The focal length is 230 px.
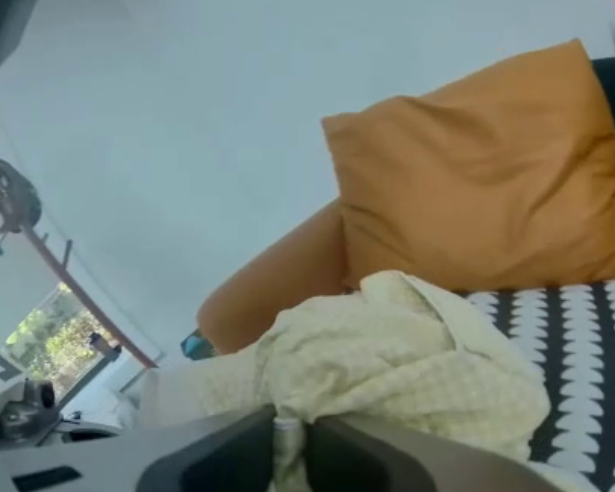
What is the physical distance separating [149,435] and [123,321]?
1202 mm

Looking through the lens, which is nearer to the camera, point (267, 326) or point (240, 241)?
point (267, 326)

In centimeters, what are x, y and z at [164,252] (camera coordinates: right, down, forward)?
(-69.0, 0.6, 99.5)

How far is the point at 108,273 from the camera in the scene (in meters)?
0.855

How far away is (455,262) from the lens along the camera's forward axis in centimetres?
28.6

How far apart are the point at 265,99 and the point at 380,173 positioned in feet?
2.546

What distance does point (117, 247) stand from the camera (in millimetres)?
887

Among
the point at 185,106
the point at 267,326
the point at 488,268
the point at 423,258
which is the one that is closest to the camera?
the point at 488,268

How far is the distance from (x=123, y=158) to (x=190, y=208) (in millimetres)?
427

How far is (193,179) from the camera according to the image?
1085 millimetres

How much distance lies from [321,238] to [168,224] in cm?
90.1

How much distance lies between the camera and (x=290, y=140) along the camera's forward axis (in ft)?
3.134

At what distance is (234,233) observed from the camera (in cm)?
116.5

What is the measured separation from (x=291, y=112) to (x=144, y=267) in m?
0.942

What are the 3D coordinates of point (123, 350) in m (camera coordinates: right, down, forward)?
(-1.044, 0.544, 0.961)

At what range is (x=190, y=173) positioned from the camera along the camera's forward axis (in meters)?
1.078

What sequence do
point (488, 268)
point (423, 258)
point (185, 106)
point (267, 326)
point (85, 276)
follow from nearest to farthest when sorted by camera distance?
point (488, 268) → point (423, 258) → point (267, 326) → point (85, 276) → point (185, 106)

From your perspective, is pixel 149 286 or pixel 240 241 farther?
pixel 240 241

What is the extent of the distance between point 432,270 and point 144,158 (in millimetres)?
1273

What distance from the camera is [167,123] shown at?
103.5cm

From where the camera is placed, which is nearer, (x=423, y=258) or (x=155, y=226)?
(x=423, y=258)

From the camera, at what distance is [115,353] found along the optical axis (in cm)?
93.9

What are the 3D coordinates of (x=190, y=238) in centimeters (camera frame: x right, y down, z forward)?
(-57.8, -5.4, 106.0)
